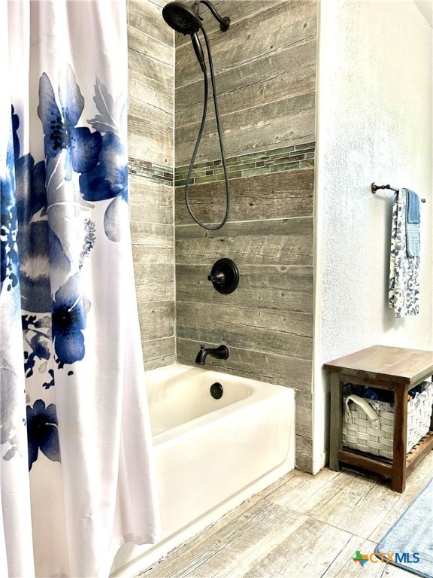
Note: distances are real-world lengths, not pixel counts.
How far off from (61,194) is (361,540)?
141 centimetres

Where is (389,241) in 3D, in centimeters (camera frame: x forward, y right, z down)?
(254, 100, -28)

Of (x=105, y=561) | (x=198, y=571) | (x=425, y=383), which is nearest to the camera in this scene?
(x=105, y=561)

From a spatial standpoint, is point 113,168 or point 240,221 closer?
point 113,168

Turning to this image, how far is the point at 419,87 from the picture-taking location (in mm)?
2838

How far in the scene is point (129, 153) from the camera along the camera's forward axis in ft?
6.82

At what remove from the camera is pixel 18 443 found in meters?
0.85

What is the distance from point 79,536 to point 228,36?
2.10m

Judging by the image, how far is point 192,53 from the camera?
2211 mm

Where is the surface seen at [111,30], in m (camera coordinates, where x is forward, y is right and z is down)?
(1.02, -0.25, -0.60)

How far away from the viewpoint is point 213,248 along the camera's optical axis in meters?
2.18

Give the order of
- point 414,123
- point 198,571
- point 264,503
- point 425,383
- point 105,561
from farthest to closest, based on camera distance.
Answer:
1. point 414,123
2. point 425,383
3. point 264,503
4. point 198,571
5. point 105,561

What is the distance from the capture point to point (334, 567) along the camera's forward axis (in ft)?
4.30

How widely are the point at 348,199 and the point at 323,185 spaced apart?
10.8 inches

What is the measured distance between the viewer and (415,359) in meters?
2.00

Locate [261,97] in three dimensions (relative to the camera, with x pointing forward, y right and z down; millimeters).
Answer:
(1974, 202, -864)

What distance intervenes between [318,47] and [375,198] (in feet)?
2.90

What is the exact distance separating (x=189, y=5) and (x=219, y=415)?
67.1 inches

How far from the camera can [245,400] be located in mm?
1762

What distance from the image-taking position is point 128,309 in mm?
1072

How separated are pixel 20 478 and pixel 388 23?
9.01 ft

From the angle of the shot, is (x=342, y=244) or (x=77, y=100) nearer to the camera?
(x=77, y=100)

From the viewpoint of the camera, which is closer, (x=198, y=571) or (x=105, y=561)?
(x=105, y=561)
